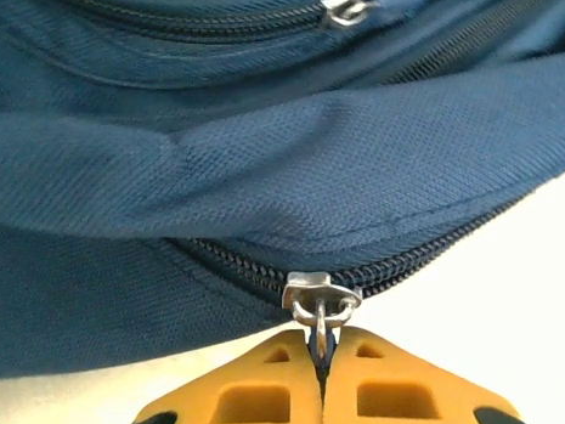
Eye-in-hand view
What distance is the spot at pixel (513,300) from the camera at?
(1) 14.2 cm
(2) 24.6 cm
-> 2
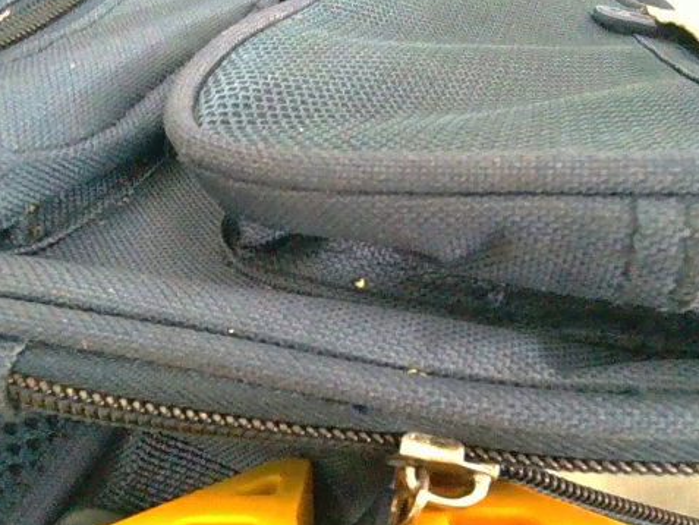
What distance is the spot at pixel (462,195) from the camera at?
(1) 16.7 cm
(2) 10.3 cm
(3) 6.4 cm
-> 3
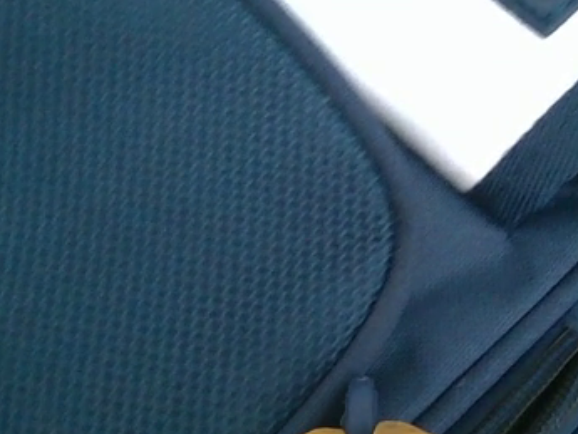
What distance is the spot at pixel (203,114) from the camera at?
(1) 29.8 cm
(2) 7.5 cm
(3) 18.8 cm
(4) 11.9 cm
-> 4
